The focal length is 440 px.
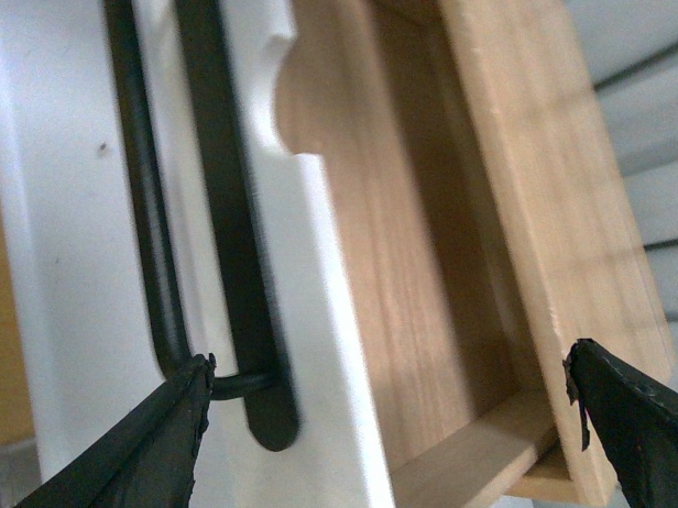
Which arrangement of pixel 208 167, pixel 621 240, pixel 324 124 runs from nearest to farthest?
1. pixel 208 167
2. pixel 324 124
3. pixel 621 240

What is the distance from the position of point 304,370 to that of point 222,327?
0.040m

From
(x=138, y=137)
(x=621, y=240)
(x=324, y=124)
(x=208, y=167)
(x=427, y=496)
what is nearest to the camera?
(x=138, y=137)

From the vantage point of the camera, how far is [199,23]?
15.5 cm

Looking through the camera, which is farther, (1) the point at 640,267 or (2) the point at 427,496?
(1) the point at 640,267

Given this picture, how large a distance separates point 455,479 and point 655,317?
0.267 metres

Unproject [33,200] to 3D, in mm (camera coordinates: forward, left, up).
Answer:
(261, 184, 32)

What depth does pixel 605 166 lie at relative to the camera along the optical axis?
1.202 feet

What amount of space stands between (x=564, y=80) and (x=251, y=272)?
315 millimetres

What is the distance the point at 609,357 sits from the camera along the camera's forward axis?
90 mm

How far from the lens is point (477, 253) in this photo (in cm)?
33.5

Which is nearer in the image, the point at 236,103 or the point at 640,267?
the point at 236,103

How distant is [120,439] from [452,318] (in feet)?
0.800

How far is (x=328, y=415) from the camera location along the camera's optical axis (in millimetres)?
124

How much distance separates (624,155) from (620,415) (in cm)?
43.9

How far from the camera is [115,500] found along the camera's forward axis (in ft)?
0.211

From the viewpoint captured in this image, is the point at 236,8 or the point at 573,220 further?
the point at 573,220

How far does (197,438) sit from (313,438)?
0.155 feet

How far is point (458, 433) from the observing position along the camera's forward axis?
253mm

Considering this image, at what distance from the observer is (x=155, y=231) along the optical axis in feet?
0.416

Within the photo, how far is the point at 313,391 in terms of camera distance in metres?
0.128

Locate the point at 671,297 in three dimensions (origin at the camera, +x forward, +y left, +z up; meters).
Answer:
(0.413, -0.316, -0.041)

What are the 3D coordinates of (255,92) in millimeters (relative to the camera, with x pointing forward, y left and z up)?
(146, 28, 54)
